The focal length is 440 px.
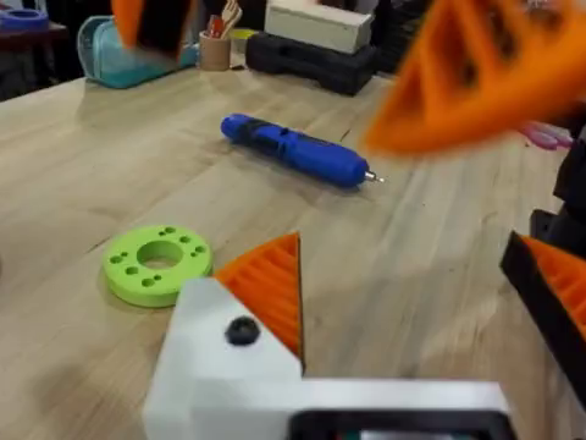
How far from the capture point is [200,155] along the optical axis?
0.56m

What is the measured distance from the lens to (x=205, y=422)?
117 millimetres

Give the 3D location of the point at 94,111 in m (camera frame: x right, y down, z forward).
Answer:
(-0.271, -0.148, 0.614)

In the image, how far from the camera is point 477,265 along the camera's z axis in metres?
0.45

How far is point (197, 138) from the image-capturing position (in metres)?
0.59

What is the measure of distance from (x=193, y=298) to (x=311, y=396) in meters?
0.07

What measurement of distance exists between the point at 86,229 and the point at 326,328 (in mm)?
238

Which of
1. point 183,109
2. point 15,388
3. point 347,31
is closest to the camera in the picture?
point 15,388

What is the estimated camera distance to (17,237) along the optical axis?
391mm

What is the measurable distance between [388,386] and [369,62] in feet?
2.69

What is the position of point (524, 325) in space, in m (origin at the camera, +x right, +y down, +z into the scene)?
(0.205, 0.094, 0.391)

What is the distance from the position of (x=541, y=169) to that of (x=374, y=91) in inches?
13.11

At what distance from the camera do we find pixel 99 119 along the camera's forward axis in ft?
1.96

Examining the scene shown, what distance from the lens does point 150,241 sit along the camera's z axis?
383mm

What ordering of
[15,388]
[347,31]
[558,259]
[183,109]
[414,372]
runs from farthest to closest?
[347,31] > [183,109] > [414,372] > [15,388] > [558,259]

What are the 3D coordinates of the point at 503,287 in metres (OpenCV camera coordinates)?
(0.205, 0.066, 0.430)

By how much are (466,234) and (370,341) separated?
0.709 feet

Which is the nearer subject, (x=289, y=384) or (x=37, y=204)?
(x=289, y=384)

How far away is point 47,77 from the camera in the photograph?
1.68 metres

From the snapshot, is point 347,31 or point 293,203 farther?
point 347,31

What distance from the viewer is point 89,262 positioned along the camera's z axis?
0.38m

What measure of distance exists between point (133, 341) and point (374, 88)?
70.0cm

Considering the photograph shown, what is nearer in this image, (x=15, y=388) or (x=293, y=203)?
(x=15, y=388)
